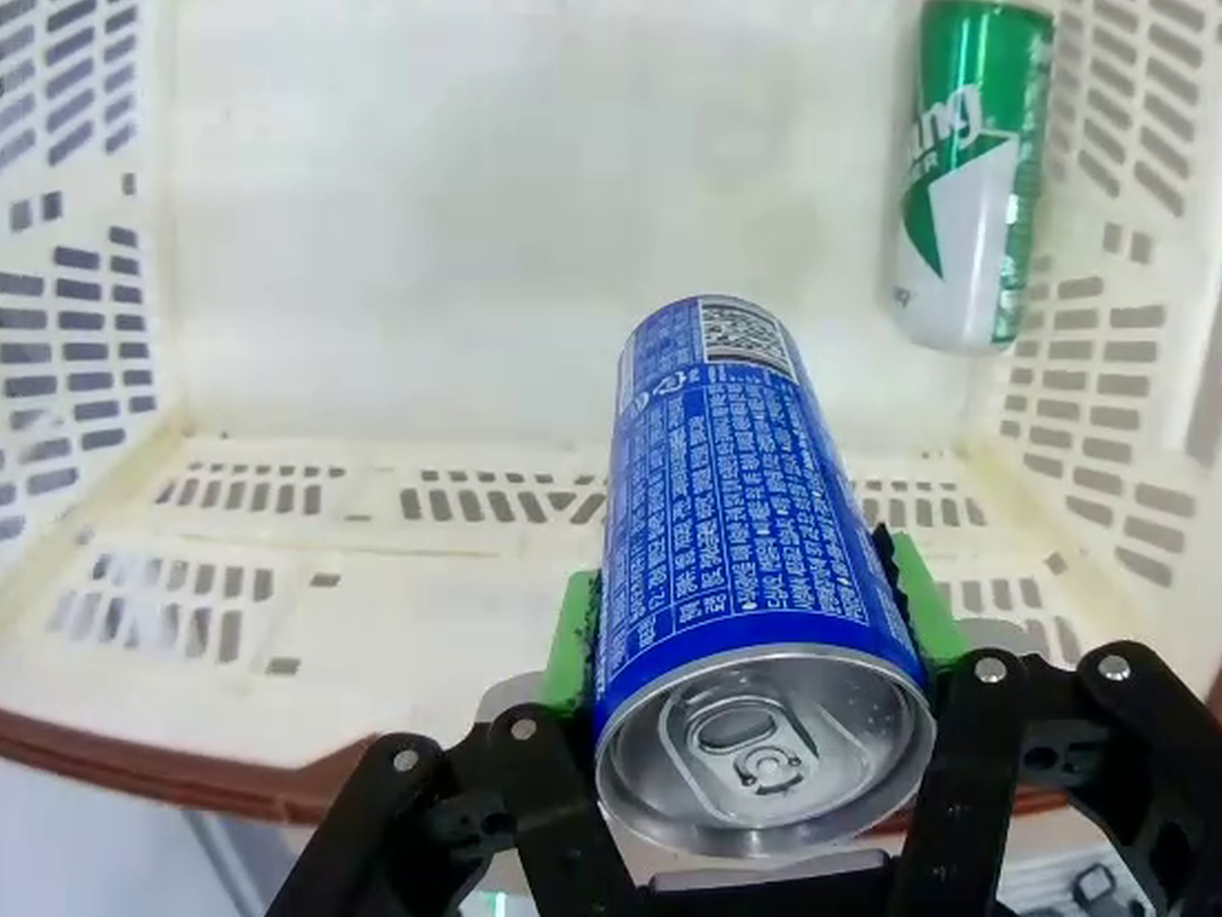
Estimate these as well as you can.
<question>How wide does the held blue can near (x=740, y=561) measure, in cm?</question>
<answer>4.5</answer>
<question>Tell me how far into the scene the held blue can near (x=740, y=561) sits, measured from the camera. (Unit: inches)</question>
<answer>4.5</answer>
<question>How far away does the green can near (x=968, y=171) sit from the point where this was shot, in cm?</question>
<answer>26.7</answer>
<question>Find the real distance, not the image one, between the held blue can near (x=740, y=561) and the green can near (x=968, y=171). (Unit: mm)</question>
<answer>206</answer>
